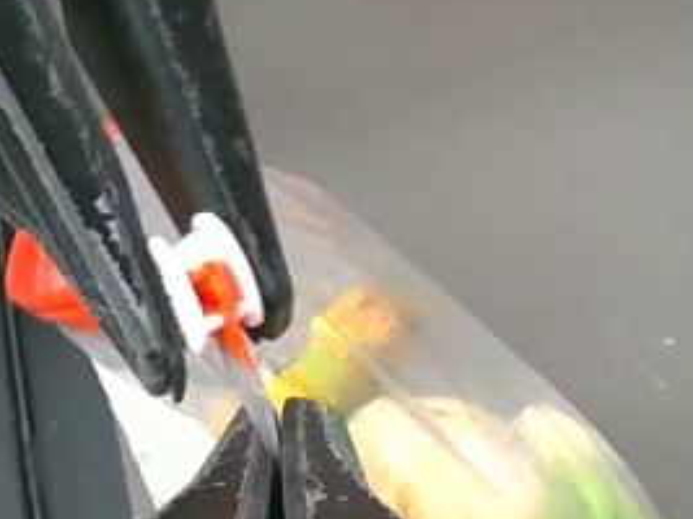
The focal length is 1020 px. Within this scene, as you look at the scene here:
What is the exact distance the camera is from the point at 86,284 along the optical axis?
0.405 ft

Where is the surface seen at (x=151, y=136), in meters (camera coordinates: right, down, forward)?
(-0.025, -0.016, 0.131)

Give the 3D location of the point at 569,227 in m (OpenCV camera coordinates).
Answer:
(0.098, -0.014, 0.456)

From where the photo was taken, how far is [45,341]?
44.2 centimetres

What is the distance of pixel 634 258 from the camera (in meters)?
0.444

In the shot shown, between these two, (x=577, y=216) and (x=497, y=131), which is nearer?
(x=577, y=216)

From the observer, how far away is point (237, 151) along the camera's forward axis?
0.404 ft

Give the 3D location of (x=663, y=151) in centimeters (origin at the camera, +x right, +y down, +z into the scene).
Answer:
(14.7, -5.0, 48.0)

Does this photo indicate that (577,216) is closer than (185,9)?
No

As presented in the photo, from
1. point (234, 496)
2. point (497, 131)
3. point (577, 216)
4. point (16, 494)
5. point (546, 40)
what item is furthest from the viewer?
point (546, 40)

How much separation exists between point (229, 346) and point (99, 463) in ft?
0.979

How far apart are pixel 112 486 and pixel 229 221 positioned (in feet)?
0.976

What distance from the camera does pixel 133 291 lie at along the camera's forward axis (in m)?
0.118

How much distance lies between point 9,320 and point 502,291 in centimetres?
21.6

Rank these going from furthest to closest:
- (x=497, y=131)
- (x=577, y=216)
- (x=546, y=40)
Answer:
1. (x=546, y=40)
2. (x=497, y=131)
3. (x=577, y=216)

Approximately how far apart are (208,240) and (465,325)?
312 mm

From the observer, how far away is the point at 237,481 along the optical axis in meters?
0.108

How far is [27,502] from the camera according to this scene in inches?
15.36

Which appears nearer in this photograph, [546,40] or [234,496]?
[234,496]

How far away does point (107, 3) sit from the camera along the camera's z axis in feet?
0.423

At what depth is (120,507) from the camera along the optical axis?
0.390 metres

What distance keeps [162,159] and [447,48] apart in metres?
0.419

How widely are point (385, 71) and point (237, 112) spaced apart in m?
0.408
